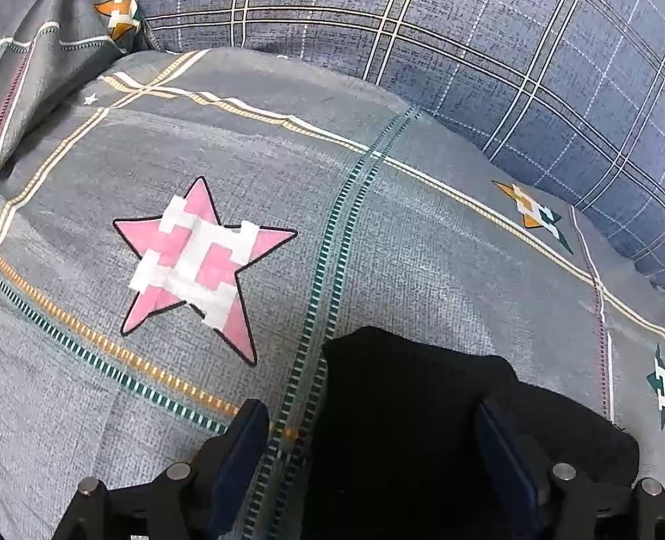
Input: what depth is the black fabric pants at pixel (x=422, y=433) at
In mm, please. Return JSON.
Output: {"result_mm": 102}
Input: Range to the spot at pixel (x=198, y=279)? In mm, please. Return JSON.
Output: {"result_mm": 157}
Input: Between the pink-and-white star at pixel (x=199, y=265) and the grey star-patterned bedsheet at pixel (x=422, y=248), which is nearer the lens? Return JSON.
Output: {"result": "pink-and-white star"}
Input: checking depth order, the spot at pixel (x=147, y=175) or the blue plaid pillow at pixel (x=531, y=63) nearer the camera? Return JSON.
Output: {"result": "spot at pixel (x=147, y=175)"}
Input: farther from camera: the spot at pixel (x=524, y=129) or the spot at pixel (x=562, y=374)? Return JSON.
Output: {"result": "spot at pixel (x=524, y=129)"}
